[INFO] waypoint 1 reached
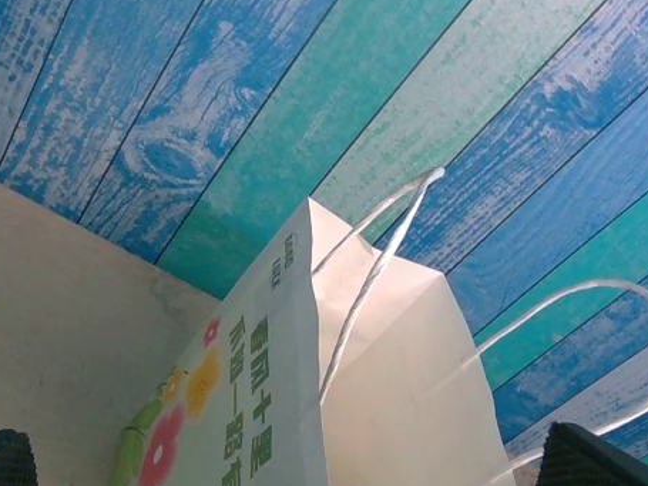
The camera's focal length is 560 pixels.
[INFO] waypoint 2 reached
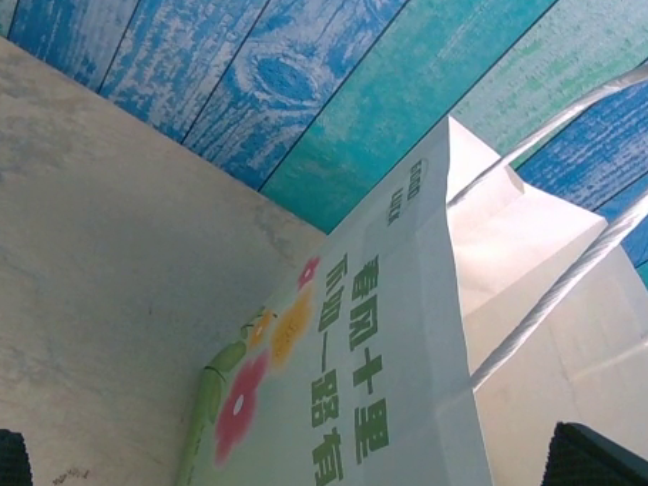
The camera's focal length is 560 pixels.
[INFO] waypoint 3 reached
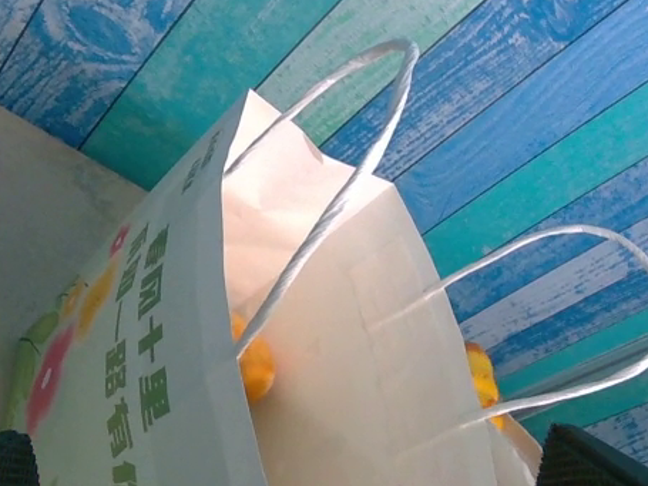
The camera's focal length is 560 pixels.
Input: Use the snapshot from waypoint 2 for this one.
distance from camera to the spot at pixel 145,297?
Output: Around 425 mm.
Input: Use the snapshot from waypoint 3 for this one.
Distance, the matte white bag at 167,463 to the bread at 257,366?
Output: I get 160 mm.
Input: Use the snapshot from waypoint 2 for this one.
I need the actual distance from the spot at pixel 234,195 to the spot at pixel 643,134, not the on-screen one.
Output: Close to 385 mm.
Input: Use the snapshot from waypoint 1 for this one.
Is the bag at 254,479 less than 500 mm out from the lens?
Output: Yes
